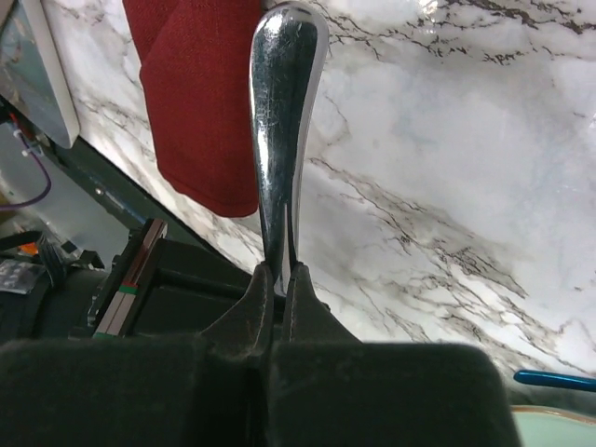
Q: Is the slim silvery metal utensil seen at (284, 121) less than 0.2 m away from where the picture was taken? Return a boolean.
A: True
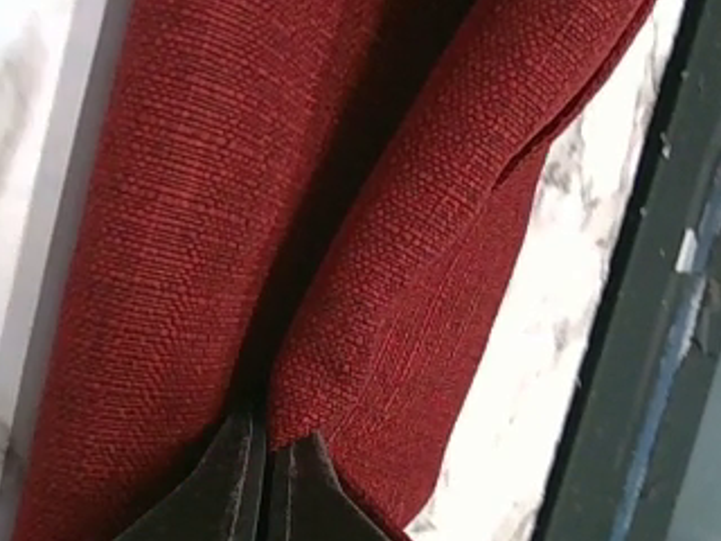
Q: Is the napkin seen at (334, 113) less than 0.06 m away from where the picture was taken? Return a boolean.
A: False
